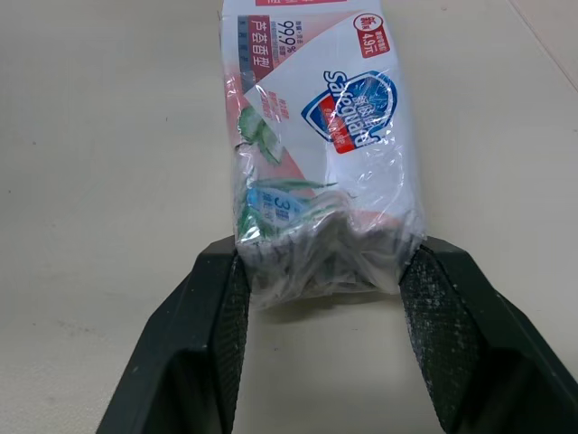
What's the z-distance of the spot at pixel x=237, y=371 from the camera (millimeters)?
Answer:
78 mm.
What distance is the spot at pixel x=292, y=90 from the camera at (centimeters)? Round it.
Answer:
11 cm.
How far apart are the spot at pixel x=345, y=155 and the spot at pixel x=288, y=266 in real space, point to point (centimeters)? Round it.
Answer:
3 cm.
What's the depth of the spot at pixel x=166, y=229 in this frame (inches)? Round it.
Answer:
5 in.
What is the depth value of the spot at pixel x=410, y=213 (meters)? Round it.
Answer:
0.08 m.
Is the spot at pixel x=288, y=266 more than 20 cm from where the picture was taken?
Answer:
No.
